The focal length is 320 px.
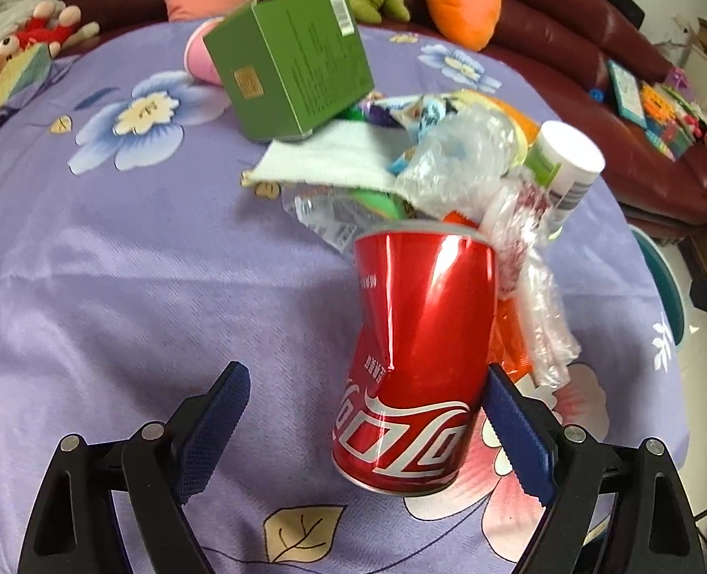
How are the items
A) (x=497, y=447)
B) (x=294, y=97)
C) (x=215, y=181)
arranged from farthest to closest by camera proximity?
(x=215, y=181)
(x=294, y=97)
(x=497, y=447)

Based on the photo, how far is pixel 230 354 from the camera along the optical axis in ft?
0.469

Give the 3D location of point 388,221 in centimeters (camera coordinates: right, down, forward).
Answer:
(1.6, -3.1, 14.8)

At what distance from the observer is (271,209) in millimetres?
187

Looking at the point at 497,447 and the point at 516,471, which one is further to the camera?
the point at 497,447

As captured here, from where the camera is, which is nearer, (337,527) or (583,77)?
(337,527)

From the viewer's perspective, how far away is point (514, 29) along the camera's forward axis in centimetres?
67.5

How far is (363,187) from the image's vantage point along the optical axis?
0.484 ft

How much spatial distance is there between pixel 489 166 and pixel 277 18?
0.486 ft

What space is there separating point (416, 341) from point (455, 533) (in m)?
0.115

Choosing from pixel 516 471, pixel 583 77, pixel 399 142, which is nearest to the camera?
pixel 516 471

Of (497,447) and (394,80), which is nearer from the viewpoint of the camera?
(497,447)

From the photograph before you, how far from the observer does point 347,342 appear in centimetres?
15.7

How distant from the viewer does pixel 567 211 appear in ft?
0.581

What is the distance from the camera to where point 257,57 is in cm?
15.0

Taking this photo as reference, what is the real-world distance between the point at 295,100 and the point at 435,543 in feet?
0.842

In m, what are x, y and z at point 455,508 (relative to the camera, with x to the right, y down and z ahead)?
(0.050, 0.111, 0.127)

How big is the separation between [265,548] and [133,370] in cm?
10.3

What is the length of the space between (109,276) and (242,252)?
84 mm

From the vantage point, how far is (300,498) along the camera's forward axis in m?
0.118

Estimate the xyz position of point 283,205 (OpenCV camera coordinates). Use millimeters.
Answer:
(-42, -50, 188)

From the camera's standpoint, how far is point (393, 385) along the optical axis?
3.66 inches

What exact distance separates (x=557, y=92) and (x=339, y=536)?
0.987m
